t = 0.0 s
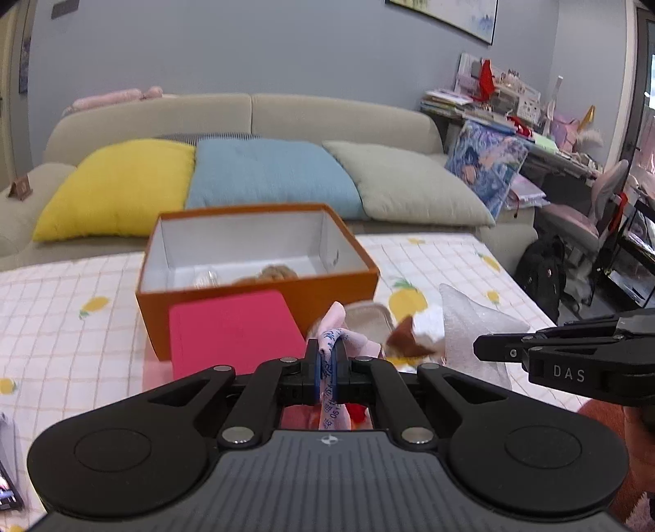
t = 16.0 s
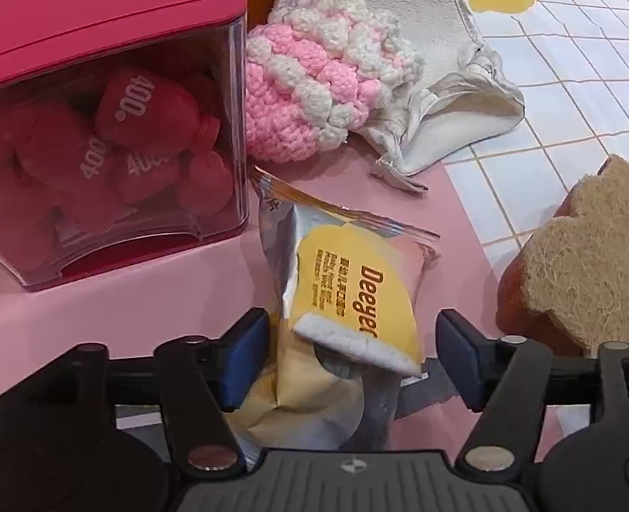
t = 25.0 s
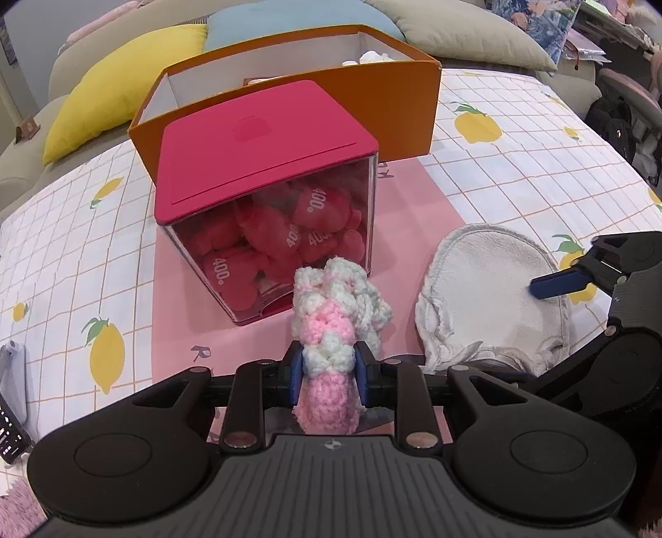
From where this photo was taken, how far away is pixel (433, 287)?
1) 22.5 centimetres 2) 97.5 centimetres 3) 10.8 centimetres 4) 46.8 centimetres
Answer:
1) 22.5 centimetres
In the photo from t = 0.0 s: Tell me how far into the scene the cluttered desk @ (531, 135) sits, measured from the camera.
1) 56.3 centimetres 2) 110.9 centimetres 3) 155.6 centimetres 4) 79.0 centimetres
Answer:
2) 110.9 centimetres
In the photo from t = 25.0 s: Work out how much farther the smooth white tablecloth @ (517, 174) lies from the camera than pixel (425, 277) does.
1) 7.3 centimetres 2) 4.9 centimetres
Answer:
1) 7.3 centimetres
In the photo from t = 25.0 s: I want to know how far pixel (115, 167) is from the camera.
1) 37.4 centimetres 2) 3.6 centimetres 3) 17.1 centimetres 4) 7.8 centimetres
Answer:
1) 37.4 centimetres
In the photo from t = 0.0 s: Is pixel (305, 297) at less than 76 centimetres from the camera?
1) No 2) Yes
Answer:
2) Yes
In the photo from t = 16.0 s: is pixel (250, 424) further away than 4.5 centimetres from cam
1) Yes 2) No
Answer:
1) Yes
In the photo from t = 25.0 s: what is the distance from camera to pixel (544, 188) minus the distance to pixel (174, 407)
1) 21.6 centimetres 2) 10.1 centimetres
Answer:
1) 21.6 centimetres
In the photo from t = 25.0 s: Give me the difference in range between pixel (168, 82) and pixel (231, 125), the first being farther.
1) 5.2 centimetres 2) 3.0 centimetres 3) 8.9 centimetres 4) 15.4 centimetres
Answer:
4) 15.4 centimetres
